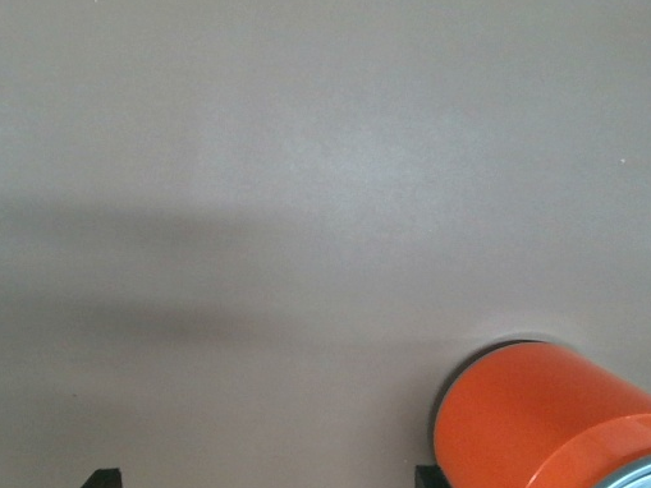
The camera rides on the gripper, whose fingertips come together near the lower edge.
Ignoring left-right and up-down, how far ahead of the fingers along the tool axis is the orange cylindrical can in centimeters? Tell me briefly.
Answer: Something like 18.2 cm.
Test item: indicate whether the orange cylindrical can is located left or right of the gripper. Tell me briefly.
Answer: The orange cylindrical can? right.
